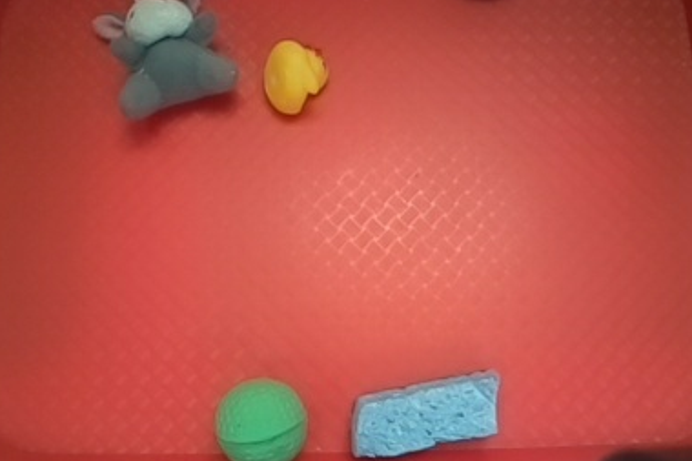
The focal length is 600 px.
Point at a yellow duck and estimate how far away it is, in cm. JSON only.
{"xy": [294, 75], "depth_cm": 28.8}
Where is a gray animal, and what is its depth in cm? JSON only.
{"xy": [170, 57], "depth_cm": 27.4}
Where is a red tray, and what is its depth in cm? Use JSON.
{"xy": [354, 256], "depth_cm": 30.1}
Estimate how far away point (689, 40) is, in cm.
31.6
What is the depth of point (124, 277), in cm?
29.8
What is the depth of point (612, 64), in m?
0.313
